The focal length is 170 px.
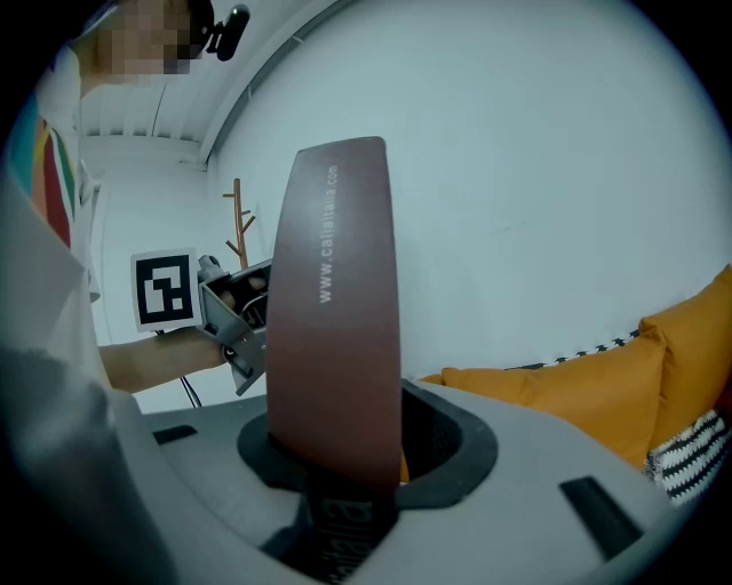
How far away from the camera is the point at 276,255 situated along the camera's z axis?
7.5cm

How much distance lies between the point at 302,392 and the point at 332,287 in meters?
0.045

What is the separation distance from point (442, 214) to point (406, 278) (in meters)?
0.197

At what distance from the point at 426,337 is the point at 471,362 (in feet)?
0.493

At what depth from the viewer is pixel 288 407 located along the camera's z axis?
0.199 ft

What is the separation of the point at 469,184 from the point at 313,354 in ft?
1.633

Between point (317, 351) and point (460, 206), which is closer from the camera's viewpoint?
point (317, 351)

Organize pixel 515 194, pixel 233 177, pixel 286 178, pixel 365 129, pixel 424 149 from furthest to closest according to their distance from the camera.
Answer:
pixel 233 177, pixel 286 178, pixel 365 129, pixel 424 149, pixel 515 194

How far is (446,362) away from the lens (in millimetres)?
459

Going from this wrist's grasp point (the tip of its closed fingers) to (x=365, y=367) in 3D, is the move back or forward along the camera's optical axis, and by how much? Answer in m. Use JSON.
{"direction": "back", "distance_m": 0.044}

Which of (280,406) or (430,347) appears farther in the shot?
(430,347)

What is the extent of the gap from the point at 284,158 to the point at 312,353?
94.9 centimetres

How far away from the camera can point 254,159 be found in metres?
0.774

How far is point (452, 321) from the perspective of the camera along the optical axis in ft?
1.441

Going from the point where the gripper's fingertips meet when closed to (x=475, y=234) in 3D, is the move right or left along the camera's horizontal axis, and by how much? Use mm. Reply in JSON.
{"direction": "right", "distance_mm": 271}

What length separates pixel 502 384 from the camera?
0.304 meters

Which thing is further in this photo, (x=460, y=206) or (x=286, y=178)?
(x=286, y=178)

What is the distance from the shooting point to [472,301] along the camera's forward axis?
0.406 meters

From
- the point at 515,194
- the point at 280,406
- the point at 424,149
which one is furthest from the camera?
the point at 424,149

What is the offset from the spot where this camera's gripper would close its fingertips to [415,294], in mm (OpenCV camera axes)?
(142, -45, 373)

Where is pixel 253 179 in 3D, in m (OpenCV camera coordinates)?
(-0.667, -0.650, 0.798)

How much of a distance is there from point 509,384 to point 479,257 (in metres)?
0.307

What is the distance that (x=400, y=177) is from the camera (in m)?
0.436

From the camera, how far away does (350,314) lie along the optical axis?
0.217ft

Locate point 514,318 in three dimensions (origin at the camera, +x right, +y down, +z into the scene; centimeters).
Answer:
(36.8, 6.8, 35.9)

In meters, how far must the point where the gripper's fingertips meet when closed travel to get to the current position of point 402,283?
0.406

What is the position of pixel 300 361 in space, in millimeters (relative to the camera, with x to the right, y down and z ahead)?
(-27, 28, 64)
